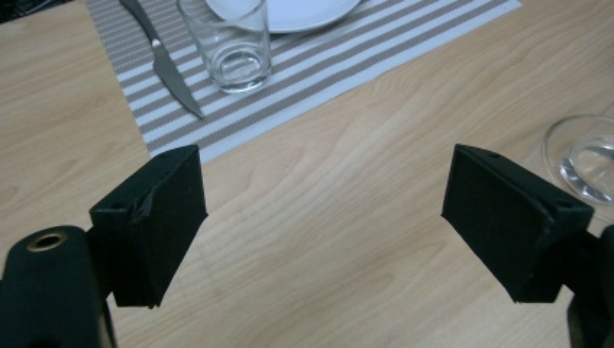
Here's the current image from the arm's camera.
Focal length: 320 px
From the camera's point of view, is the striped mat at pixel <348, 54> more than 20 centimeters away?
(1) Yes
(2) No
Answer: 1
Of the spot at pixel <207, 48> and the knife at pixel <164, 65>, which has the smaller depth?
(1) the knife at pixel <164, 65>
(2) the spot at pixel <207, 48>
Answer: 2
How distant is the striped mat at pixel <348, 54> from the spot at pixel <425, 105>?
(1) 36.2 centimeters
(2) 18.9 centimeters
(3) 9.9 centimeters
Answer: 3
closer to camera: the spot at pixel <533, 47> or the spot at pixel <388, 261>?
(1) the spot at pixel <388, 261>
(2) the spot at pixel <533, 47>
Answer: 1
